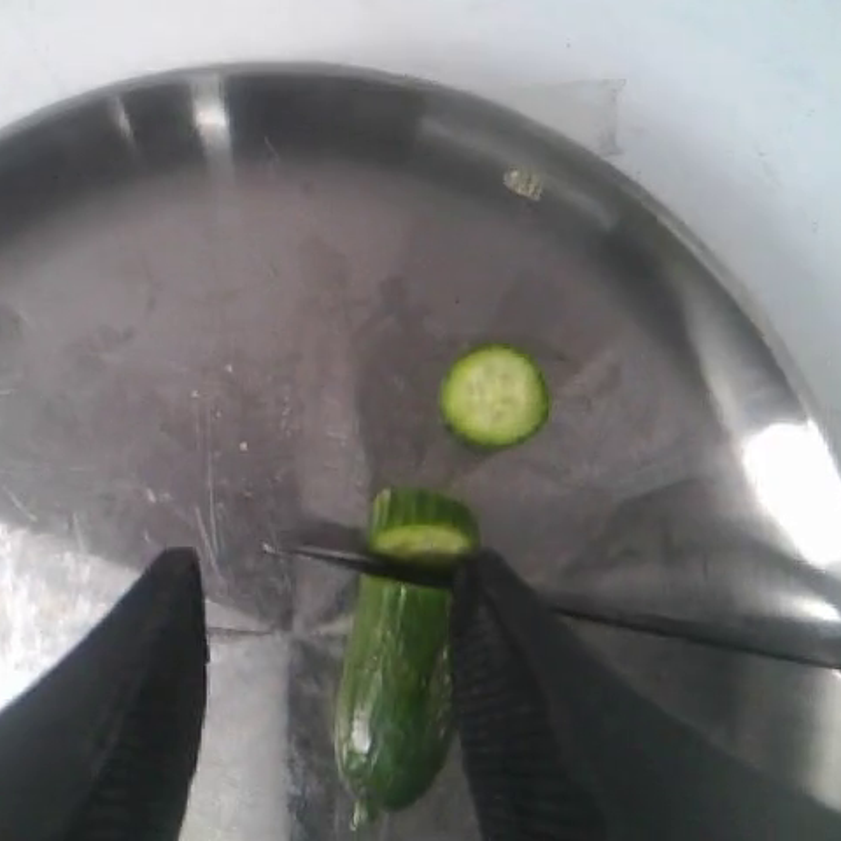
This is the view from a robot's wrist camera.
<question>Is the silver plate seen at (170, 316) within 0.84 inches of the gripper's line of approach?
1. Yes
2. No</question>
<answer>2</answer>
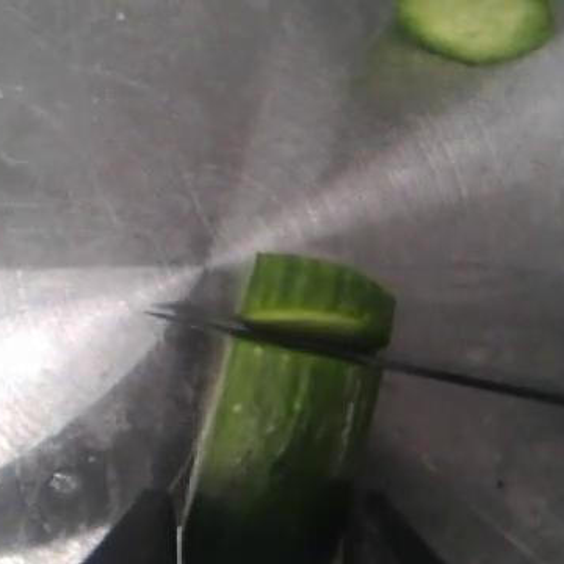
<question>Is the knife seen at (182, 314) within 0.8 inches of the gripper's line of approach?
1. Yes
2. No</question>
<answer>2</answer>
